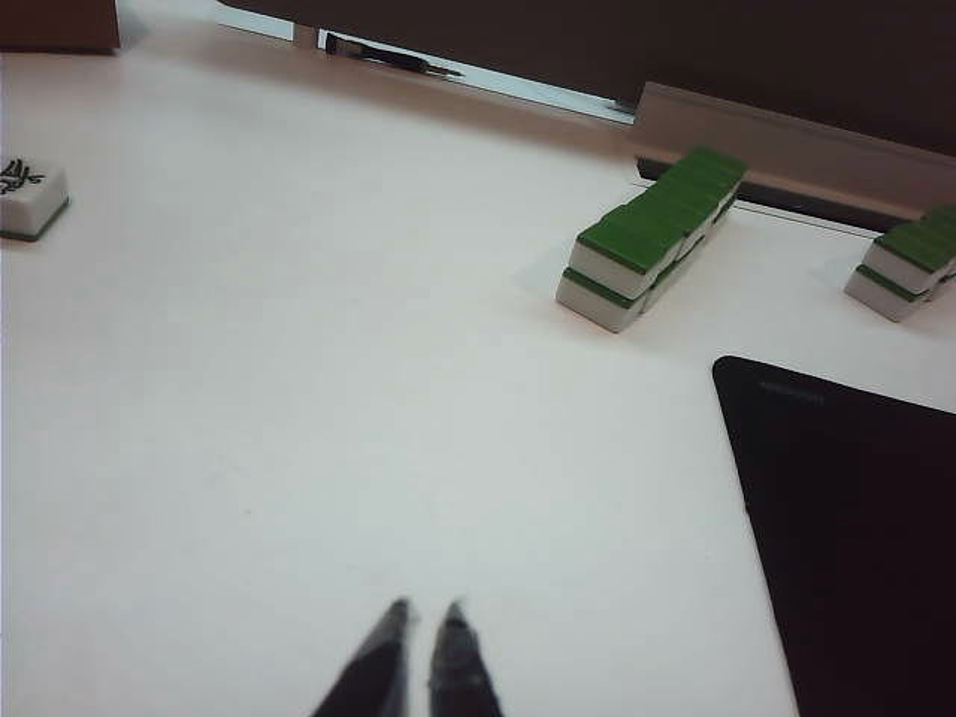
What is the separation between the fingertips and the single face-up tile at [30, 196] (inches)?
Approximately 12.8 inches.
